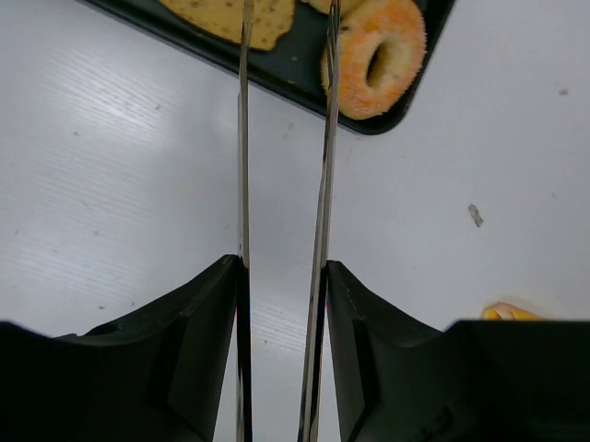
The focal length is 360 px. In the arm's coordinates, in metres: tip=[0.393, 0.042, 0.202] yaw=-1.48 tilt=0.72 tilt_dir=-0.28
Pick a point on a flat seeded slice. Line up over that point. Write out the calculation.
Flat seeded slice: at (231, 14)
Where the gripper would land: (226, 198)
Error right in the image ≈ 0.005 m
Error up in the image ≈ 0.142 m
Image right, in the arm's axes = (cos(yaw), sin(yaw)) = (cos(-1.48), sin(-1.48)) = (0.091, -0.996)
Image up, in the arm's axes = (-sin(yaw), cos(yaw)) = (0.996, 0.091)
Move = error right × image right + error up × image up = 0.005 × (0.091, -0.996) + 0.142 × (0.996, 0.091) = (0.142, 0.008) m
New position = tip + move = (0.393, 0.042) + (0.142, 0.008) = (0.535, 0.050) m
Length of the move = √(0.142² + 0.008²) = 0.142 m
Lined up to begin with (within 0.02 m)? 0.142 ≥ 0.02, so no
